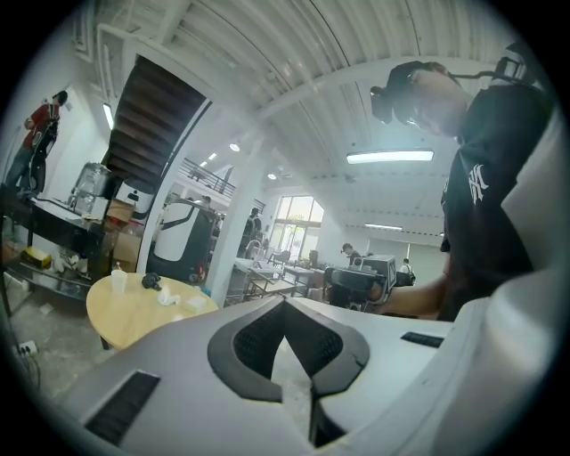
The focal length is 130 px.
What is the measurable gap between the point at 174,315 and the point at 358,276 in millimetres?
656

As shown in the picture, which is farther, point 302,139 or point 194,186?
point 194,186

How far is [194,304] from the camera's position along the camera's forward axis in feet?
1.62

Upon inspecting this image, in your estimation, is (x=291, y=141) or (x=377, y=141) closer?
(x=377, y=141)

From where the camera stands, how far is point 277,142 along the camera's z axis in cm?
195.1

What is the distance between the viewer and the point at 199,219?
1.61 metres

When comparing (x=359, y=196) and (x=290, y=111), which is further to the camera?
(x=359, y=196)

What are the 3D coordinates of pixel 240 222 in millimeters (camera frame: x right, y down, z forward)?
(-570, -107, 1630)

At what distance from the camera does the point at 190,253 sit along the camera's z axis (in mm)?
1536

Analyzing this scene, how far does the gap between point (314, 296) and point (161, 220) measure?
3029 millimetres

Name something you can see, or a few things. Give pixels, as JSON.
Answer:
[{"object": "clear cup", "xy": [118, 280]}]

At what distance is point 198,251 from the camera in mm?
1618

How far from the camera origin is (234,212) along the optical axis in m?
1.57

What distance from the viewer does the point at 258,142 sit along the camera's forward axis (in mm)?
1788

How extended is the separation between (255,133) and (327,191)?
7.595 feet

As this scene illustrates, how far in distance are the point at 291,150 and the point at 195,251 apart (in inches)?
89.44

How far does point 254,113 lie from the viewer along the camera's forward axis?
149.3 centimetres

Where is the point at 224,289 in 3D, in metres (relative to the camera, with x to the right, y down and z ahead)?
(-0.765, 0.746, 1.534)
